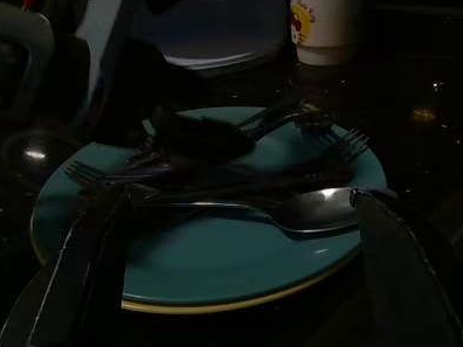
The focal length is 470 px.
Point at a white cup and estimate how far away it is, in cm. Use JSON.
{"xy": [326, 9], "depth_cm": 50.9}
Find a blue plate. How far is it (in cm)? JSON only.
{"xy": [206, 261], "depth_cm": 25.7}
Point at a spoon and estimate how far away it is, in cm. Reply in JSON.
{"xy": [323, 209], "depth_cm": 25.3}
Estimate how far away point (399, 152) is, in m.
0.351
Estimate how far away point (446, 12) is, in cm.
50.5
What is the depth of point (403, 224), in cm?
8.7
